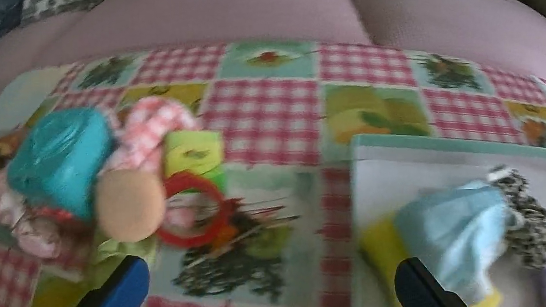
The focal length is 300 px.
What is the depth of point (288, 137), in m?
0.277
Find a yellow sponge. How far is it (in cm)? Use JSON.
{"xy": [383, 241], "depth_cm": 17.3}
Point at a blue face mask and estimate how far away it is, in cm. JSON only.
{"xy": [456, 224], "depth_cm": 14.7}
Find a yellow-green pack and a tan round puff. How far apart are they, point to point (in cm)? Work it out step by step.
Yellow-green pack: pixel (194, 152), depth: about 23.4 cm
Tan round puff: pixel (131, 205), depth: about 17.4 cm
Offset across the image: about 4.6 cm
Depth offset = 23.4 - 17.4 = 6.0 cm
Distance = sqrt(offset across the image^2 + depth offset^2) = sqrt(4.6^2 + 6.0^2) = 7.6 cm
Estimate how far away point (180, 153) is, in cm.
23.1
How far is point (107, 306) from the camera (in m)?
0.075
